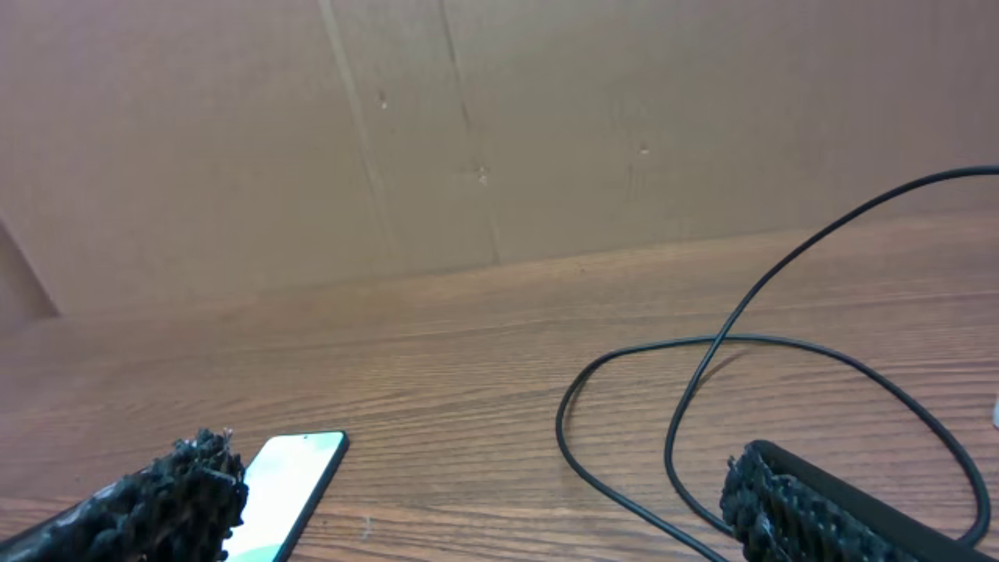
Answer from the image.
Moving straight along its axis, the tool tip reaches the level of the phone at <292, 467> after 0.214m.
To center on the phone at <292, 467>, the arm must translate left.
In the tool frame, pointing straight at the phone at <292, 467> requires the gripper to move down.
